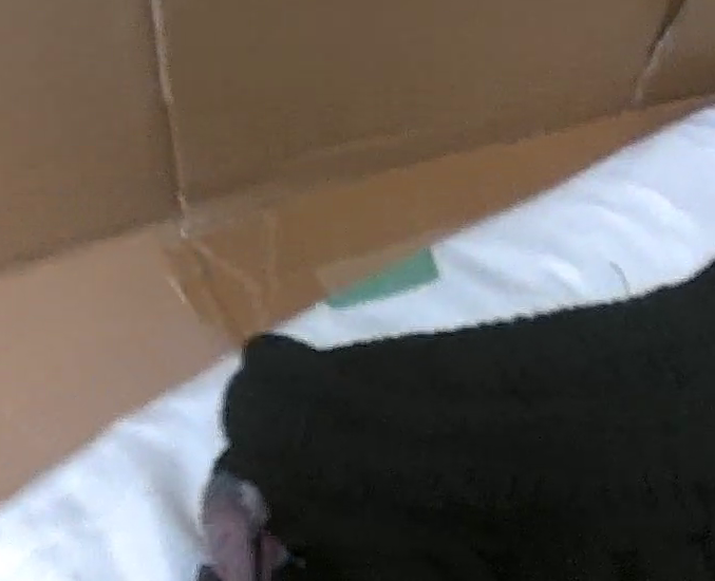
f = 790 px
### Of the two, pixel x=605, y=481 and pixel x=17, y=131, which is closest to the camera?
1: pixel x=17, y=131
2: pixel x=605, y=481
2

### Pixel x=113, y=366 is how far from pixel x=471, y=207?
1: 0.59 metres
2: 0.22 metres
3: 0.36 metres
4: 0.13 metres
4

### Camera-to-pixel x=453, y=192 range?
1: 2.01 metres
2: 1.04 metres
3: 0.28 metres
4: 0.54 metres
3

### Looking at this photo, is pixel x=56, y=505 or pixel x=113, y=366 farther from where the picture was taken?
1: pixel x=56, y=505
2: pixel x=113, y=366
2

